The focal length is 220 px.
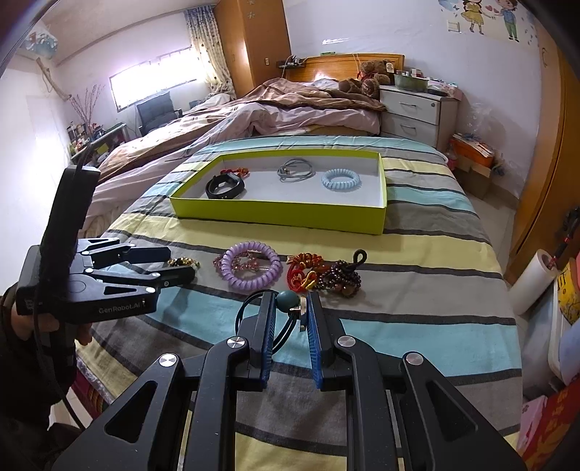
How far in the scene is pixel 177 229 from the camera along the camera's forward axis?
27.6cm

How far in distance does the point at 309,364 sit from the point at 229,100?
119.55 inches

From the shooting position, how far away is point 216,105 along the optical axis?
220.0 centimetres

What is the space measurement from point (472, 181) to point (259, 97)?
1923 millimetres

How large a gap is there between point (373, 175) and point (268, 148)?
0.246 meters

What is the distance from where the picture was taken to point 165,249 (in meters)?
0.228

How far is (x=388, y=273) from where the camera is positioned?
0.596 feet

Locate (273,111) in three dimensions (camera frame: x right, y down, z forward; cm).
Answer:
(-7.1, -61.8, 91.6)

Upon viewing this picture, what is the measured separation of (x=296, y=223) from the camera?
0.240 m

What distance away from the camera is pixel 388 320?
0.149 m

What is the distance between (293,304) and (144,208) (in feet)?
1.142

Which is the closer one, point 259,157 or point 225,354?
point 225,354

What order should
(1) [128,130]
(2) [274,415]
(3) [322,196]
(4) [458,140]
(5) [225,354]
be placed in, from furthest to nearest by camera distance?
1. (1) [128,130]
2. (4) [458,140]
3. (3) [322,196]
4. (2) [274,415]
5. (5) [225,354]

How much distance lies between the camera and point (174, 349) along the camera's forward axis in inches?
5.97

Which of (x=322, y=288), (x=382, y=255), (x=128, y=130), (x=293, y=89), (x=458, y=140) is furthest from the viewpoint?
(x=128, y=130)

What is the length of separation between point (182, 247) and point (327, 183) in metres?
0.202

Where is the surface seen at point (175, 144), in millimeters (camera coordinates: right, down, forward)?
(-504, -441, 837)

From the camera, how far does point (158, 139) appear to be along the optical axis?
1155 mm

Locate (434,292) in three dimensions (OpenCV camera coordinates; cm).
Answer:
(12.4, 4.2, 15.7)

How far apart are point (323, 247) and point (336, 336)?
0.463ft

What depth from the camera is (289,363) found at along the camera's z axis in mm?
137

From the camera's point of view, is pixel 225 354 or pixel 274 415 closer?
pixel 225 354

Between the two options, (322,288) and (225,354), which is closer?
(225,354)
